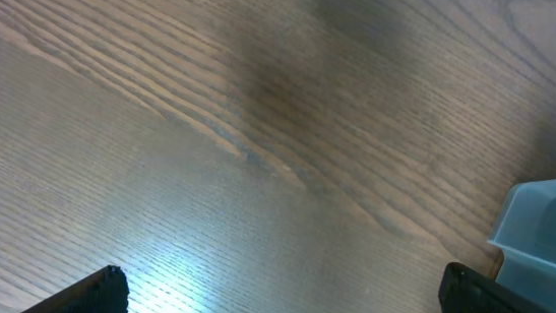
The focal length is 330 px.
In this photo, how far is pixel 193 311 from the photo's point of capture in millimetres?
272

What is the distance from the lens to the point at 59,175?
0.268m

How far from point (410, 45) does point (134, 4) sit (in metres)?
0.249

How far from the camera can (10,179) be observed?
0.264 meters

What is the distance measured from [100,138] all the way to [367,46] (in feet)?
0.812

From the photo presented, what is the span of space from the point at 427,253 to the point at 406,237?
2.6 centimetres

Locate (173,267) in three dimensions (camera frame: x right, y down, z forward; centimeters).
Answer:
(-8.8, 9.3, 27.3)

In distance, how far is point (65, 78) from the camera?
0.899 feet

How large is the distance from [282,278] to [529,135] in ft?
0.894

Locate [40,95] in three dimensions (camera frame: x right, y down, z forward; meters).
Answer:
(-0.196, -0.051, 0.271)

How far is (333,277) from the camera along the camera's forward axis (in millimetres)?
287

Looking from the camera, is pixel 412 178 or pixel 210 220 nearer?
pixel 210 220

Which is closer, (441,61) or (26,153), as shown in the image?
(26,153)

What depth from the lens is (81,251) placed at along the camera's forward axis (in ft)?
0.872

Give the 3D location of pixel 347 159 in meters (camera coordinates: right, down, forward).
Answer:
(0.062, 0.002, 0.295)

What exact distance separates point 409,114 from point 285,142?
0.389 ft

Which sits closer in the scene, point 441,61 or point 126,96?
point 126,96

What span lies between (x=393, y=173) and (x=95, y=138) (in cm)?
26.0

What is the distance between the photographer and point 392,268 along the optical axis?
0.962ft

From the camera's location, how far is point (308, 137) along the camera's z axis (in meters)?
0.293

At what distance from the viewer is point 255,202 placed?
11.18 inches
